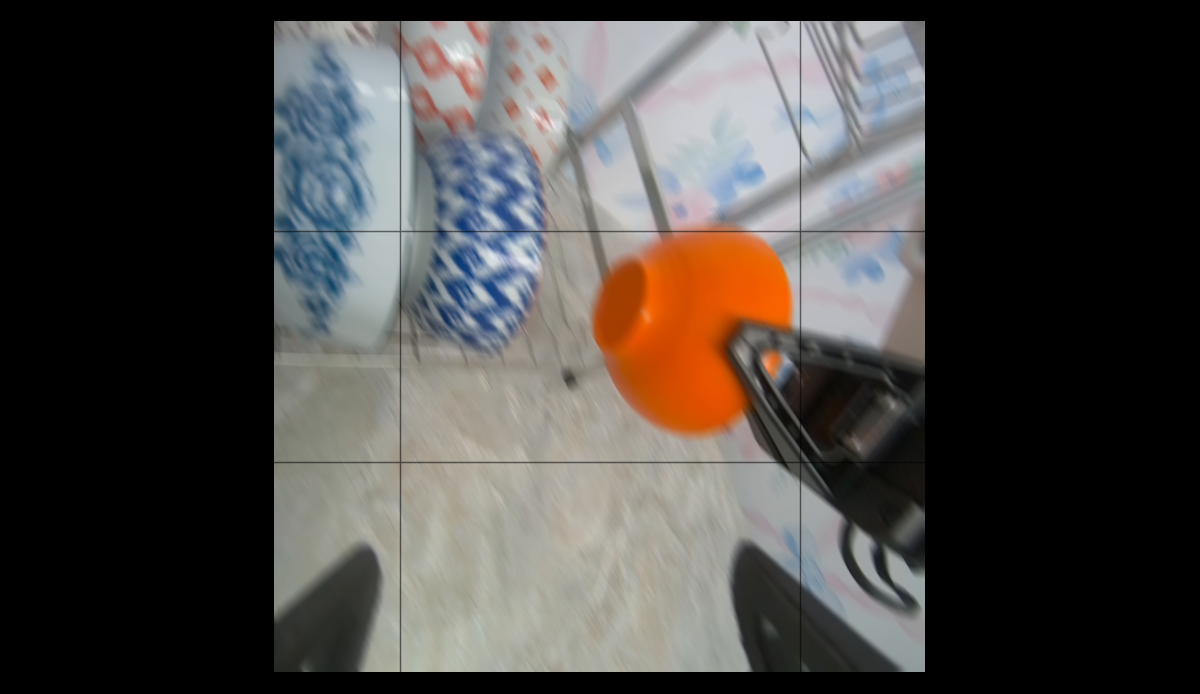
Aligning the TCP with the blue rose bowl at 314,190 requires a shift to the left.
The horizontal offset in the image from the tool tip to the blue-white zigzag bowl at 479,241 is 3.2 cm left.
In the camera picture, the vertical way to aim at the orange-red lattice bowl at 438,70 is up.
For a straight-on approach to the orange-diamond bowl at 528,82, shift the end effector 1.5 cm left and 12.9 cm up.
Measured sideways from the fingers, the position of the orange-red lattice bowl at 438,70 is 6.0 cm left.
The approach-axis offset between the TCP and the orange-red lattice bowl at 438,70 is 17.7 cm.
